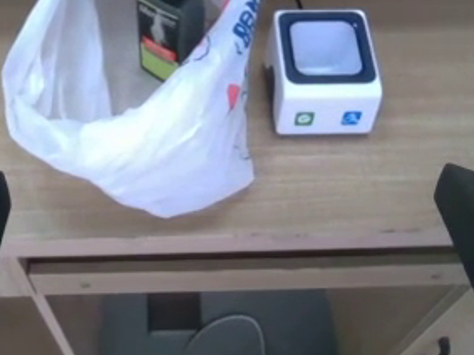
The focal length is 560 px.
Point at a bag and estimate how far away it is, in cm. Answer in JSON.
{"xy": [133, 133], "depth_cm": 42.5}
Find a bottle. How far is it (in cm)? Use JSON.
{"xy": [171, 9], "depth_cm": 50.3}
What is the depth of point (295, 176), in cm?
51.8
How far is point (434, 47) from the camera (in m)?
0.62
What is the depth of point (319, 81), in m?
0.51
